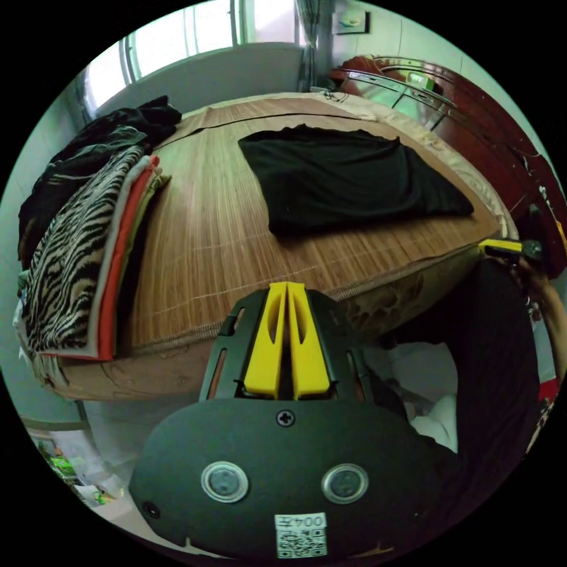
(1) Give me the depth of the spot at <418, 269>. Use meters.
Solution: About 0.206 meters from the camera.
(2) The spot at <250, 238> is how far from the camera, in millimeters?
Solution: Somewhere near 229 millimeters.
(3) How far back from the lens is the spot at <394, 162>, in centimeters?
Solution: Roughly 32.7 centimeters.
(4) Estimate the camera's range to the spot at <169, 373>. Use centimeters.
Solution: 18.5 centimeters from the camera.
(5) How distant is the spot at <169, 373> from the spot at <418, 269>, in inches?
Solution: About 15.7 inches, straight-line.
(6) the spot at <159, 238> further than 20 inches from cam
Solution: No.
